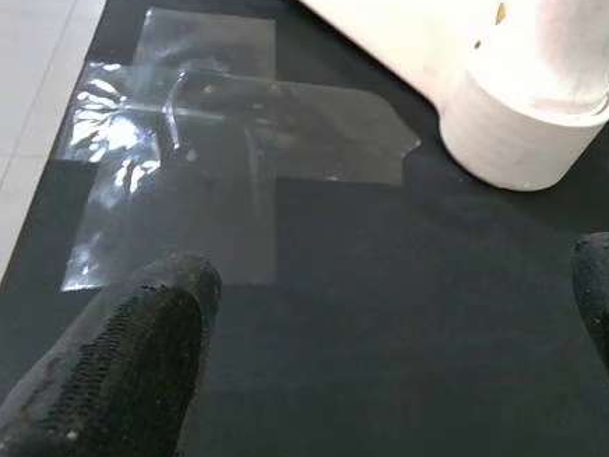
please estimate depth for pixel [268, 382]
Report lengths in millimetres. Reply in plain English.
Pixel [268, 382] is at a depth of 172mm.
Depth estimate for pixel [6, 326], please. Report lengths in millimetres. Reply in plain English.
The range from the camera to pixel [6, 326] is 177mm.
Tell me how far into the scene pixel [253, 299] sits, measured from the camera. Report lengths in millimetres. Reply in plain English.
Pixel [253, 299] is at a depth of 188mm.
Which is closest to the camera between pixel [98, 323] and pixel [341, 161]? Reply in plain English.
Looking at pixel [98, 323] and pixel [341, 161], the camera sits closer to pixel [98, 323].
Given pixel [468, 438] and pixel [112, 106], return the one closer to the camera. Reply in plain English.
Weighing pixel [468, 438] against pixel [112, 106] for camera distance, the nearer is pixel [468, 438].
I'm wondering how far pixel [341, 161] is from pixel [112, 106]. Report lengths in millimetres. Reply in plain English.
The vector from pixel [112, 106] to pixel [341, 161] has a length of 93mm.
